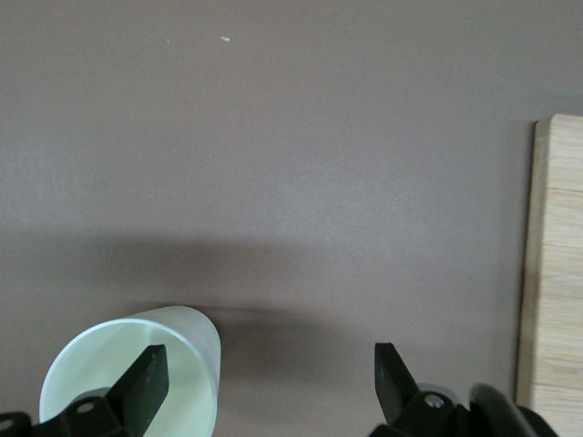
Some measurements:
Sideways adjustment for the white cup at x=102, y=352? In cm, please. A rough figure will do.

Left 9 cm.

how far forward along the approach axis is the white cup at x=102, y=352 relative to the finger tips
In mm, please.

14 mm.

